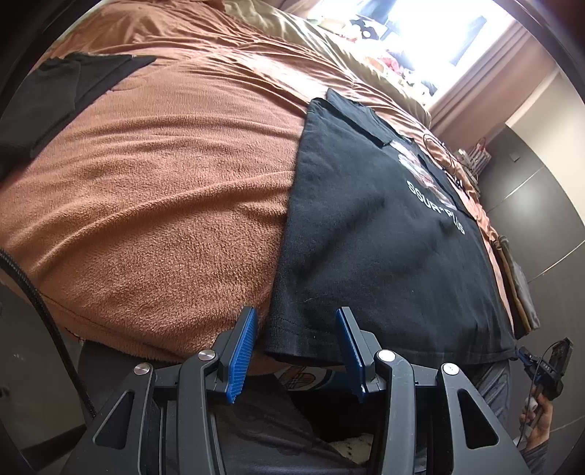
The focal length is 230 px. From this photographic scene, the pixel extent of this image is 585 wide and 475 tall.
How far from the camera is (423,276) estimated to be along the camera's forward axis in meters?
0.205

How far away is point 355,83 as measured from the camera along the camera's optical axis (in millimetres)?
633

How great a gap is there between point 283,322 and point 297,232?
6.0 centimetres

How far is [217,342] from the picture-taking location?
0.273 feet

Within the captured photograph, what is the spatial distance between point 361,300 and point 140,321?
0.446ft

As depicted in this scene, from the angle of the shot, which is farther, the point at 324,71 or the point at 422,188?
the point at 324,71

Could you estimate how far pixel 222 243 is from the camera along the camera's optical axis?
0.127m

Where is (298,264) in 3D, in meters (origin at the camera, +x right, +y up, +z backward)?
(0.003, -0.006, -0.137)

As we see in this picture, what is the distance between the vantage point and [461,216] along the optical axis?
42.7cm

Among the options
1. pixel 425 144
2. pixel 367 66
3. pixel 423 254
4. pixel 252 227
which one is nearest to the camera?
pixel 252 227

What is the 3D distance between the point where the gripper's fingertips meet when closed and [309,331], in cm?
1.4

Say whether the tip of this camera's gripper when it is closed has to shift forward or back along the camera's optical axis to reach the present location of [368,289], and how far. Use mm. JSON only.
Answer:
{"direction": "forward", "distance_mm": 26}

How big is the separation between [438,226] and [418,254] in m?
0.117

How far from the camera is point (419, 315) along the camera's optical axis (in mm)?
176

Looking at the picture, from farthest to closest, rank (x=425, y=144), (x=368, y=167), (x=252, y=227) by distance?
(x=425, y=144)
(x=368, y=167)
(x=252, y=227)

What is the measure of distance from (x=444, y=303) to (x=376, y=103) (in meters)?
0.710

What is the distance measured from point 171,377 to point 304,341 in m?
0.076

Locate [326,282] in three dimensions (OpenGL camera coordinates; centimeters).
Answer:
(2.1, -1.8, -14.2)

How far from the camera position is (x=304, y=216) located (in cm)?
15.7

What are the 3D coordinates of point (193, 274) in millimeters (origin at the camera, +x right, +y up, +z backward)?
(-53, -10, -111)

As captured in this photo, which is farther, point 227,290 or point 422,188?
point 422,188

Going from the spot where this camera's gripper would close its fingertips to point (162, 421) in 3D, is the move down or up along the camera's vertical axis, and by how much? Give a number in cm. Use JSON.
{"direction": "down", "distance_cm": 1.8}

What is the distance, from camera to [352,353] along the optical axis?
0.261ft

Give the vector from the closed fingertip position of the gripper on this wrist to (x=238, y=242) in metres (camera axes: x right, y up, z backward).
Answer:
(-0.033, 0.042, -0.003)

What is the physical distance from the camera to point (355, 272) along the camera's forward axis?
15.8 centimetres

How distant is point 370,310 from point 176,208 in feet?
0.473

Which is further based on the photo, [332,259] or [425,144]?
[425,144]
